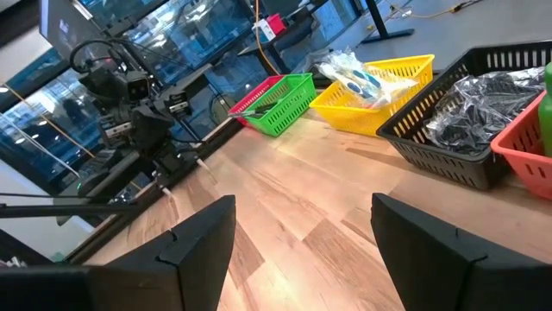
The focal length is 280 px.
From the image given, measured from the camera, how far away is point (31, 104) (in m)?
3.019

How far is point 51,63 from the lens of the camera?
3.001 metres

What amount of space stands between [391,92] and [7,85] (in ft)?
13.106

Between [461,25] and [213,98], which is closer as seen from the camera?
[461,25]

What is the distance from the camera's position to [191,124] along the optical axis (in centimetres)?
378.3

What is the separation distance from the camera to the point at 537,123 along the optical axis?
0.202 meters

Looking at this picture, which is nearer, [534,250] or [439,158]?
[534,250]

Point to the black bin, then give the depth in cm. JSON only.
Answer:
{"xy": [483, 98], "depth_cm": 26.3}

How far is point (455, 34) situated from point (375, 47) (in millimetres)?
967

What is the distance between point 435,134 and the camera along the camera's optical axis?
0.278 metres

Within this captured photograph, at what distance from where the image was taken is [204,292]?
73 millimetres

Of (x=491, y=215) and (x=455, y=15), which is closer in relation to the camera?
(x=491, y=215)

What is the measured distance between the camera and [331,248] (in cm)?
28.2

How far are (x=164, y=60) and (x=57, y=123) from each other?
142.8cm

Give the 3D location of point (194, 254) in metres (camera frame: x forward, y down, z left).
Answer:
(0.066, 0.023, 0.020)

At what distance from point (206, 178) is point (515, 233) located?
1.752 feet

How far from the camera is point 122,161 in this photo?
1.006 meters

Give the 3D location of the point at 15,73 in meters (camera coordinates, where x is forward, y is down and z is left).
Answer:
(2.871, -0.850, 2.766)
